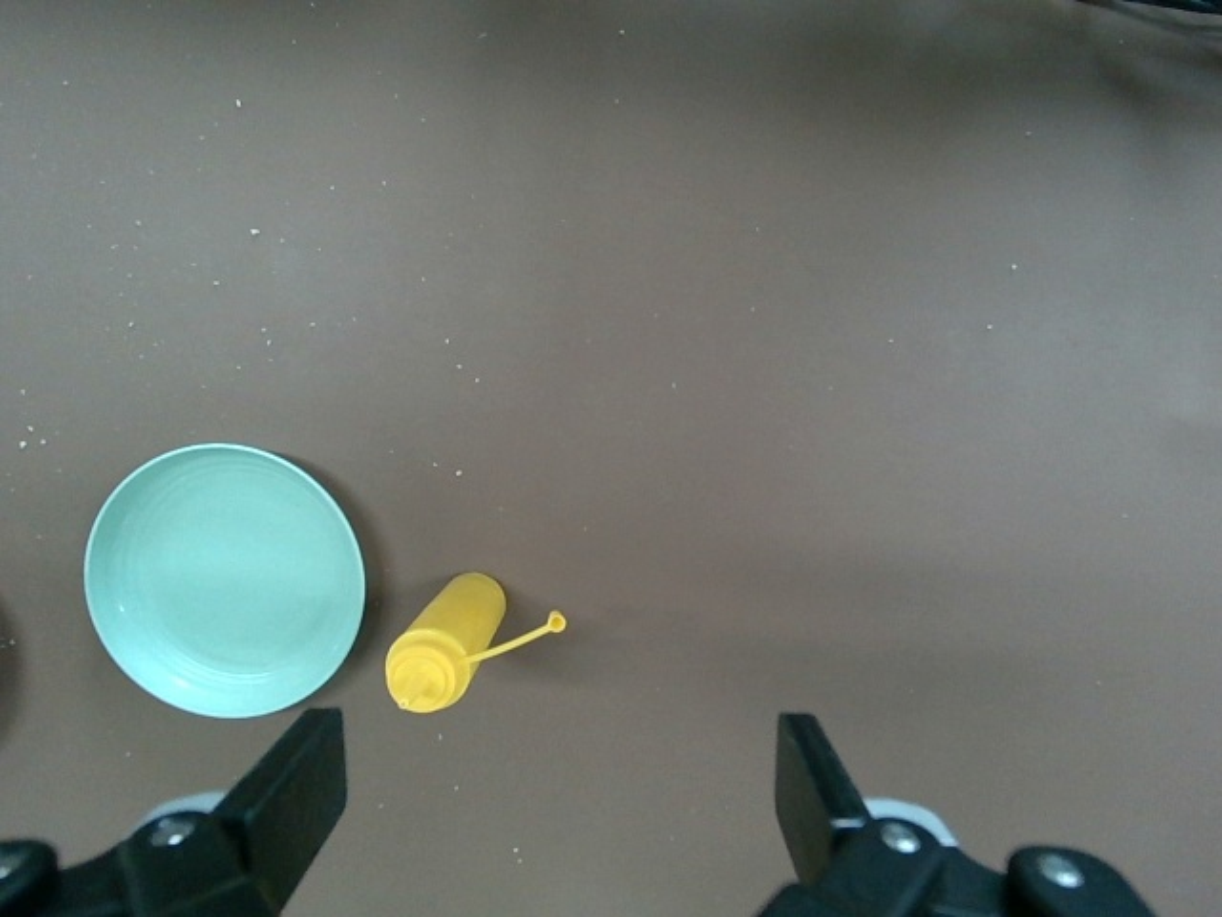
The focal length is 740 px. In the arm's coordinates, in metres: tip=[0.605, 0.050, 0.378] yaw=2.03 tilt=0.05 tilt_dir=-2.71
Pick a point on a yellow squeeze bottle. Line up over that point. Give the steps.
Yellow squeeze bottle: at (434, 658)
Where the gripper would land: (596, 510)
Error right in the image ≈ -0.087 m
Error up in the image ≈ -0.061 m
Image right, in the arm's axes = (cos(yaw), sin(yaw)) = (cos(2.03), sin(2.03)) = (-0.443, 0.896)
Image up, in the arm's axes = (-sin(yaw), cos(yaw)) = (-0.896, -0.443)
Move = error right · image right + error up · image up = -0.087 · (-0.443, 0.896) + (-0.061) · (-0.896, -0.443) = (0.093, -0.051) m
Target = tip + move = (0.605, 0.050) + (0.093, -0.051) = (0.698, -0.001) m
Distance to move = √(0.093² + (-0.051)²) = 0.106 m
Lined up before the move (within 0.02 m)? 0.106 ≥ 0.02, so no
